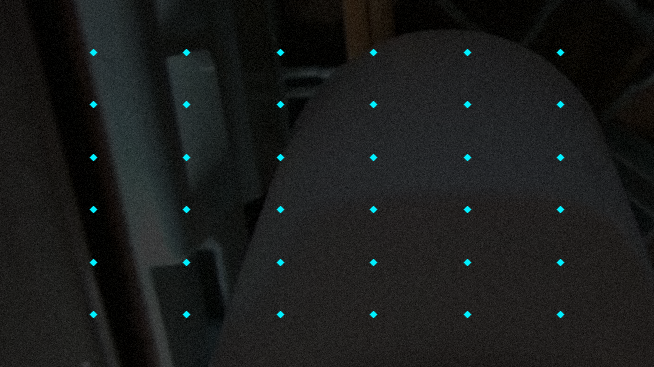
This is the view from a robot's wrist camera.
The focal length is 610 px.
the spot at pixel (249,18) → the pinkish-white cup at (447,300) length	0.127 m
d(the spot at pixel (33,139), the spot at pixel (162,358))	0.124 m
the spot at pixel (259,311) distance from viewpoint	0.069 m
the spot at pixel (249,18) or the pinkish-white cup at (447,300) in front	the pinkish-white cup at (447,300)
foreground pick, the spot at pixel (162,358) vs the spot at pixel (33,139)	the spot at pixel (162,358)
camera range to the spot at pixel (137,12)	0.111 m
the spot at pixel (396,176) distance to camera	0.074 m
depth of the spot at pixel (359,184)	0.076 m
